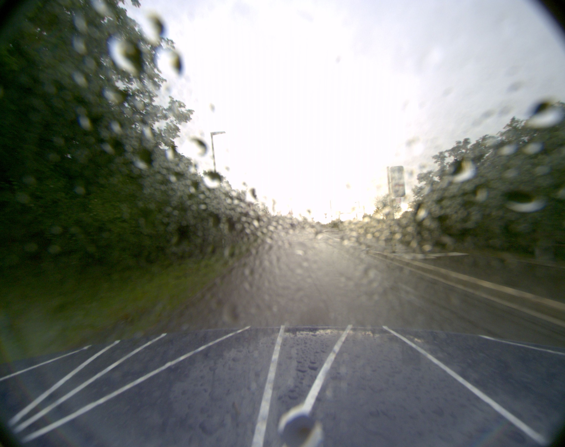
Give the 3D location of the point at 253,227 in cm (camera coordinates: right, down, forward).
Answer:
(-286, 12, 1866)

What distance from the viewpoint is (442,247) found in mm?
8675

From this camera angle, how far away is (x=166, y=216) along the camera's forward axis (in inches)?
340

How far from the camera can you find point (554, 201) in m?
6.50

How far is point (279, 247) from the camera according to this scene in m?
13.9

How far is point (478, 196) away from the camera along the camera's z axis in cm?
720

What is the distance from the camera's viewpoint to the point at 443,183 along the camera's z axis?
359 inches

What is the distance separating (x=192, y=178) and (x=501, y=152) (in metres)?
16.5

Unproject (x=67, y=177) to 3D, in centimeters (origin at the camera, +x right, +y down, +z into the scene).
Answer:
(-781, -173, 716)

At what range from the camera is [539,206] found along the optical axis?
6.21m

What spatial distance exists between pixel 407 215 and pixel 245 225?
10.7 m

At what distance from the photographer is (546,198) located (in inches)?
229

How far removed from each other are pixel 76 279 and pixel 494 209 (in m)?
12.4

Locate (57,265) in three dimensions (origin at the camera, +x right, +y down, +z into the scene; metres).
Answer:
(-6.23, 1.10, 5.47)

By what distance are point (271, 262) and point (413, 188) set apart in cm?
987

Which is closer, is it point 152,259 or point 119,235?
point 119,235

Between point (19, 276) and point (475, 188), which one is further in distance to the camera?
point (475, 188)

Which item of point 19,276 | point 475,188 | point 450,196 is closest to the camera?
point 19,276

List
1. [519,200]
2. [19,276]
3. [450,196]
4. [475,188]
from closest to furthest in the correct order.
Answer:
[19,276] → [519,200] → [475,188] → [450,196]

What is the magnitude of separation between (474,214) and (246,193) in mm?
26536

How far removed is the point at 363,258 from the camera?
8431 mm

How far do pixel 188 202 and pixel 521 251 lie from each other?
11.9 meters

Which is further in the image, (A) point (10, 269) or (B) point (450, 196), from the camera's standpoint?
(B) point (450, 196)
